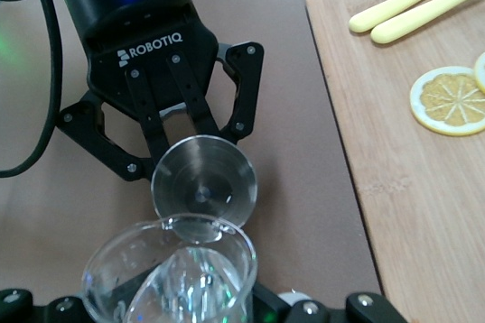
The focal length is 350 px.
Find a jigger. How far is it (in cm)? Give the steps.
Location: (204, 183)
Edge pixels: (154, 173), (258, 185)
Apparent size = sqrt((258 - 154)^2 + (185 - 173)^2) = 105 px
Real size ≈ 5.6 cm
Distance = focal length * real size / apparent size = 350 * 5.6 / 105 = 18.7 cm
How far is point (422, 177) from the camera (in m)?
0.23
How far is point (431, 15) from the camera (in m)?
0.29
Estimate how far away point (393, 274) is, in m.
0.21
